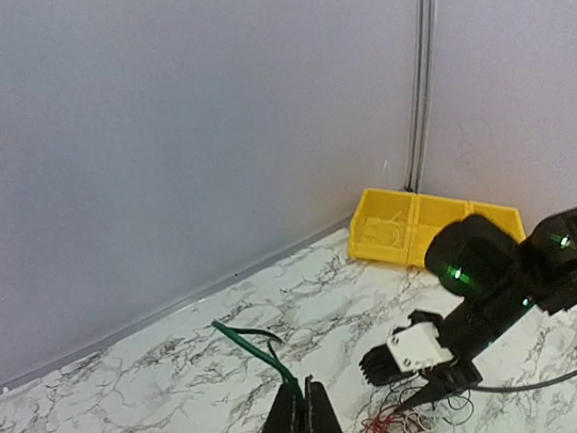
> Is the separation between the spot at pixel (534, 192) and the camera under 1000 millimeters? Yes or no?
Yes.
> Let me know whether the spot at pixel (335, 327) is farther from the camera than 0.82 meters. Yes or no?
No.
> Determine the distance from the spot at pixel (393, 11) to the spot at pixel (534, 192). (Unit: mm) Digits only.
504
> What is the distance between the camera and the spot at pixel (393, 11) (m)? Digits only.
0.666
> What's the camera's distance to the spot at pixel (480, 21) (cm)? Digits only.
61.1
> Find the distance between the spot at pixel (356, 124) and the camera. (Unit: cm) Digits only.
75.3
